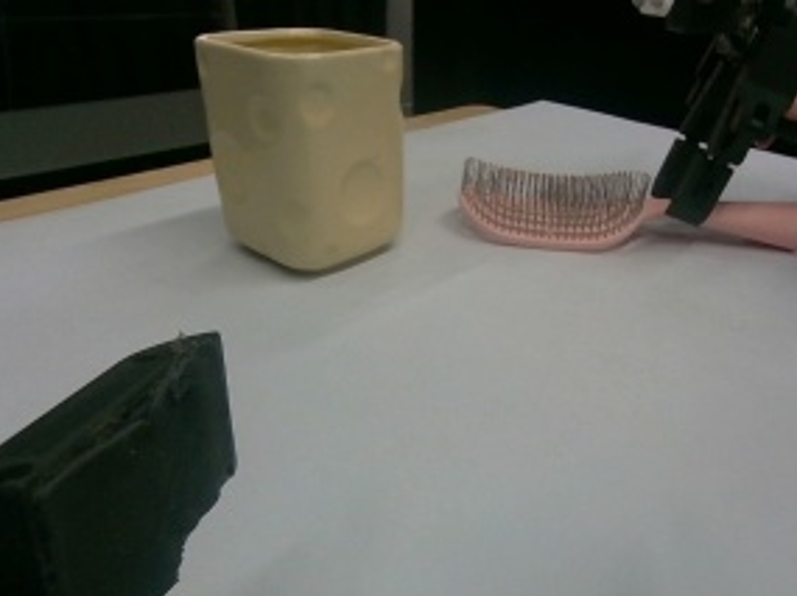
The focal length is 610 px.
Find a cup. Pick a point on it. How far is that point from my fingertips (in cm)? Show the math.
Where the fingertips would meet: at (524, 376), depth ≈ 11.4 cm
Cup: at (300, 85), depth ≈ 26.8 cm
Ahead = object depth − fingertip depth = 26.8 − 11.4 = 15.4 cm
Right of the fingertips ≈ -8.6 cm
Down from the fingertips ≈ -11.9 cm
Straight-line distance = √(ahead² + right² + down²) = √(15.4² + (-8.6)² + (-11.9)²) = 21.3 cm
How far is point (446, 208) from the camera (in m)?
0.42
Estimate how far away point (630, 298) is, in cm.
32.8
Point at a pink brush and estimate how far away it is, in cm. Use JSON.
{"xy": [583, 214], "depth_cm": 37.4}
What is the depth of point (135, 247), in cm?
34.2
